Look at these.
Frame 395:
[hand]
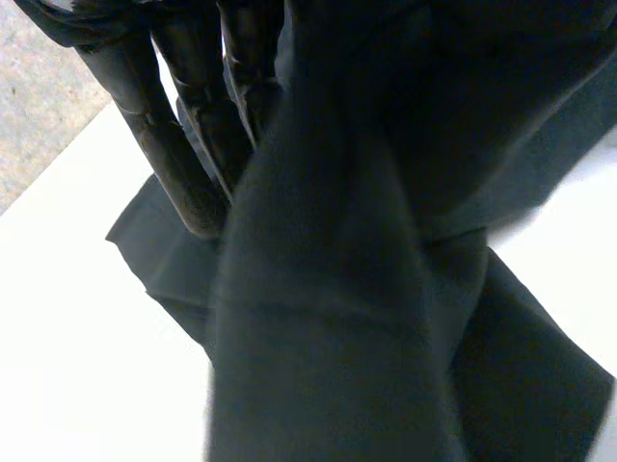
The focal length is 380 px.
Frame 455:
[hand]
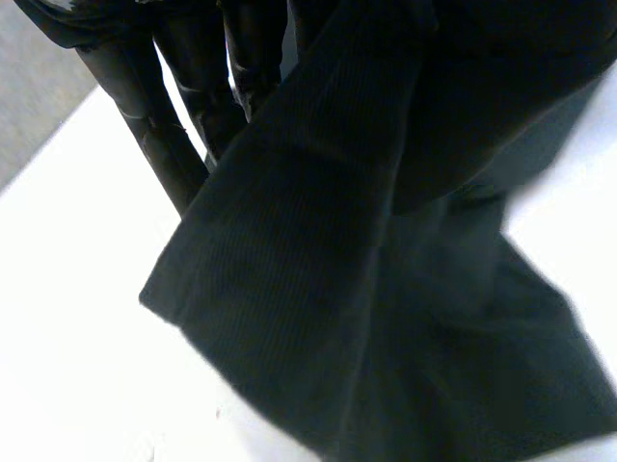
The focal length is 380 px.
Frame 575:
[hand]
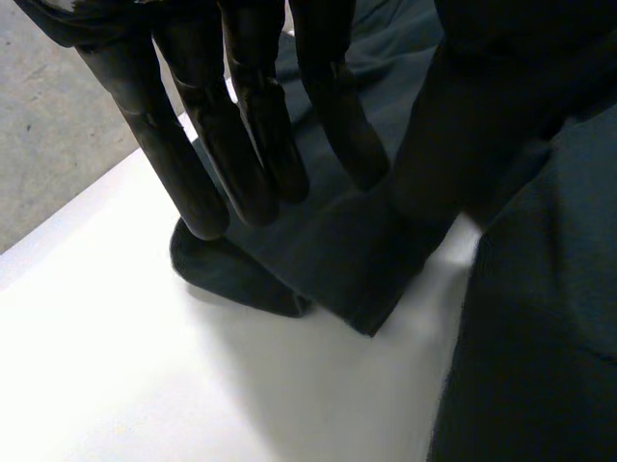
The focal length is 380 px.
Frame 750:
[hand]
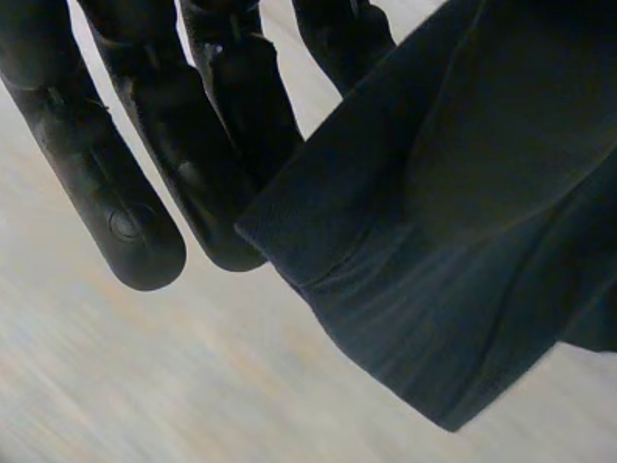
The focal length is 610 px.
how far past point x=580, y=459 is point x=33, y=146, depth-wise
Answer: Point x=33, y=146 is 115 millimetres farther back.
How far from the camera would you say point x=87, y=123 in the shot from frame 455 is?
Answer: I'd estimate 568 millimetres.
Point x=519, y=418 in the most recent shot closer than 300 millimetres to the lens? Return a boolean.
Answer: false
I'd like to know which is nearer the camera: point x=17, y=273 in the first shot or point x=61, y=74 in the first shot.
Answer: The closer one is point x=17, y=273 in the first shot.
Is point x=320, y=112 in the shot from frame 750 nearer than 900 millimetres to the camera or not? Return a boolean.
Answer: true
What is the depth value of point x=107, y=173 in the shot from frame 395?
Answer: I'd estimate 504 millimetres.
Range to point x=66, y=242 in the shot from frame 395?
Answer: Approximately 450 millimetres.
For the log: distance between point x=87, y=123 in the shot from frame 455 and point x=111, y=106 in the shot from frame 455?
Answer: I get 49 millimetres.
